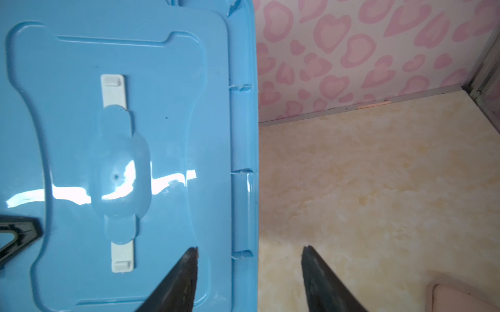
**Question:** Can you tell me which way the gripper should slide sideways to line up with the blue lid at 129,155?
**Answer:** Left

**Question:** Moving left or right — which one takes the gripper toward the white latch at 112,81?
**Answer:** Left

**Question:** Starting from the white latch at 112,81, which way in the image do you go to reach the blue lid at 129,155: up or down?
**Answer:** Down

